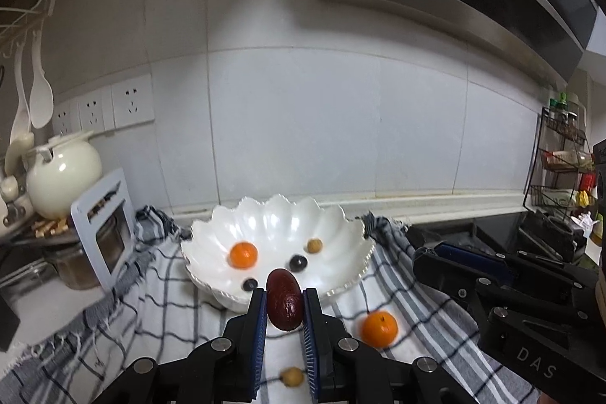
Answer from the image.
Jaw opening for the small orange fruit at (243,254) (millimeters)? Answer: Approx. 47 mm.
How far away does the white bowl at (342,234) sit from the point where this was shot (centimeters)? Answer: Approx. 43.7 cm.
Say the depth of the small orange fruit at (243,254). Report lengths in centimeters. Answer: Approx. 39.3 cm.
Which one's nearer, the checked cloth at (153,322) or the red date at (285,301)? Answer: The red date.
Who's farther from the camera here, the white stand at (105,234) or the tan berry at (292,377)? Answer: The white stand.
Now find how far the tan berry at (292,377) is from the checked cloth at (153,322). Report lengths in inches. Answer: Approx. 8.0 in.
